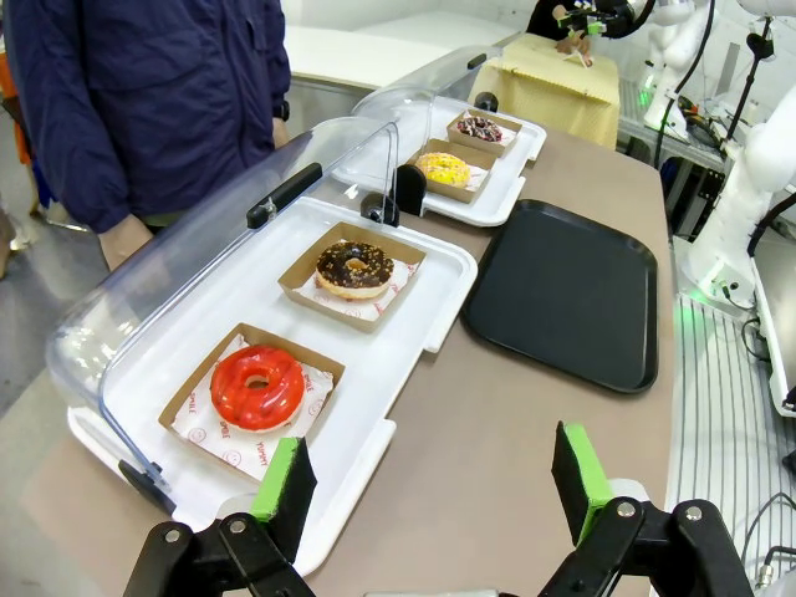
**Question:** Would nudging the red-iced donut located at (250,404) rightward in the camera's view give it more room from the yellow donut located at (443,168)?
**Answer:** no

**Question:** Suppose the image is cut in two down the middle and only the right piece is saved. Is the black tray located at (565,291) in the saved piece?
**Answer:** yes

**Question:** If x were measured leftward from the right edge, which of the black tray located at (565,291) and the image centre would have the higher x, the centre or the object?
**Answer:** the centre

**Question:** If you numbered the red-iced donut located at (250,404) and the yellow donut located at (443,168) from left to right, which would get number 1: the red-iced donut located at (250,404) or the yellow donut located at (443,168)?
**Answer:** the red-iced donut

